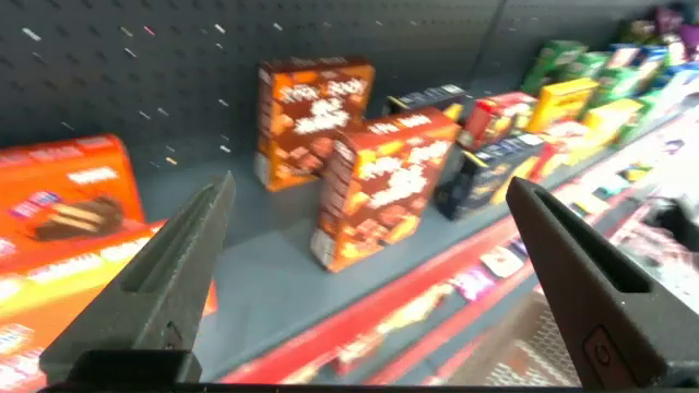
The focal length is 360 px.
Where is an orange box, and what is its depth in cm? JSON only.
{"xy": [314, 91], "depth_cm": 43.7}
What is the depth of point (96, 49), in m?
0.359
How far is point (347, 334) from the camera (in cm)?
41.3
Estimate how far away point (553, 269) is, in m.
0.096
